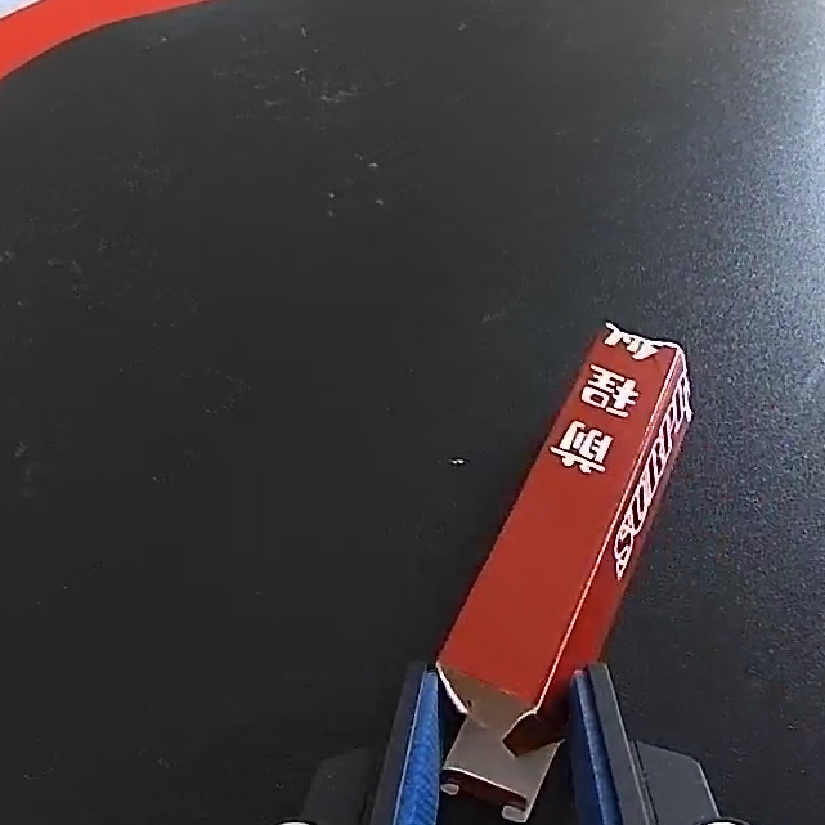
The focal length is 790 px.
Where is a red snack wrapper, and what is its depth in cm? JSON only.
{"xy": [545, 601], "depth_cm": 12.1}
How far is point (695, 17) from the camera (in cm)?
26.3
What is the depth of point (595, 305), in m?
0.176
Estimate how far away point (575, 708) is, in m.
0.109
